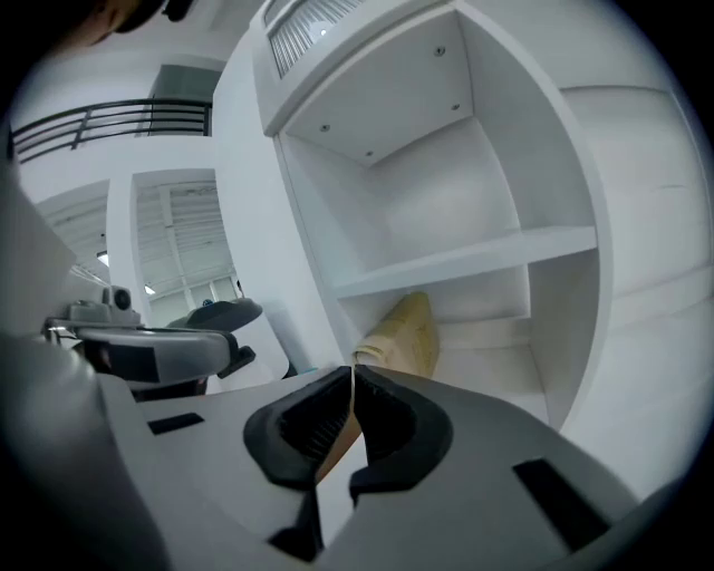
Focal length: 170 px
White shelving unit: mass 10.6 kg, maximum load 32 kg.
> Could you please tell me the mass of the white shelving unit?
The white shelving unit has a mass of 10.6 kg.
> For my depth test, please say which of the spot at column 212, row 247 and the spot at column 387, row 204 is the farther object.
spot at column 212, row 247
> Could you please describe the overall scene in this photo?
A dark gripper on a grey body points toward a white shelving unit, where a yellowish-tan object leans in the lower compartment. On the left there is a silver and black device, with a dark railing and a white ceiling visible in the background. The view is a wide, rounded fisheye image of a bright indoor space.
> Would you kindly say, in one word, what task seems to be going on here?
Grasping
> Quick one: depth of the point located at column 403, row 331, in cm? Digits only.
24.4
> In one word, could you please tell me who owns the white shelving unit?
Unknown
